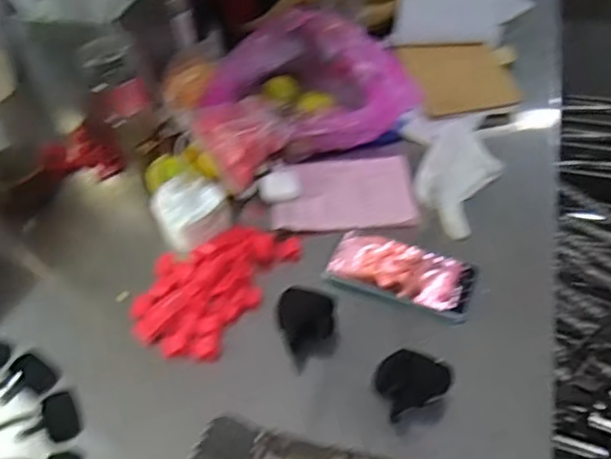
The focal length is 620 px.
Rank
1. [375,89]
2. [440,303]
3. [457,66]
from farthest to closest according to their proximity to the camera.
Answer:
1. [457,66]
2. [375,89]
3. [440,303]

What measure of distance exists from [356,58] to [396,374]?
43.1 cm

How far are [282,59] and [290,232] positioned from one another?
34.0 centimetres

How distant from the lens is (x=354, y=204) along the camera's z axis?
2.574 feet

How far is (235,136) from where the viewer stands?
809 millimetres

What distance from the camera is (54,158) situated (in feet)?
2.89

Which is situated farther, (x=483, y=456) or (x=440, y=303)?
(x=440, y=303)

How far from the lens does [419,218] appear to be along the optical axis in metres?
0.76

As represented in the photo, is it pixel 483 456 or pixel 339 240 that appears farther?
pixel 339 240

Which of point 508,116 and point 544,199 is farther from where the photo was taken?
point 508,116

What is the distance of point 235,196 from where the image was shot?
0.79 metres

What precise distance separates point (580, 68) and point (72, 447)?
124.1 cm

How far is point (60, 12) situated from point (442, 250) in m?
0.56

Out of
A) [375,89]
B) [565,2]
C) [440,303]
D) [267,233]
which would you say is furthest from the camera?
[565,2]

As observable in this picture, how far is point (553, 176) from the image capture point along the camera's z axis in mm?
798

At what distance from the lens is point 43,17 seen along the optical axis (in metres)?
0.79

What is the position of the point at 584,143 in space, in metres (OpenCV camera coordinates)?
(0.556, -0.171, 1.235)

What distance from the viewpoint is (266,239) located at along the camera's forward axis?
0.72m

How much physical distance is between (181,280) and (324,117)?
0.28 meters

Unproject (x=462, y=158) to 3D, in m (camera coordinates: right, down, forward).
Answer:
(0.200, -0.090, 0.791)

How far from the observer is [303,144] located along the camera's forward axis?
2.720 feet

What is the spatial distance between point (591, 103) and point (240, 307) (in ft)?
3.19

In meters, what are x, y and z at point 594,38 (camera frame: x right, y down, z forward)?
(0.608, -0.401, 1.301)
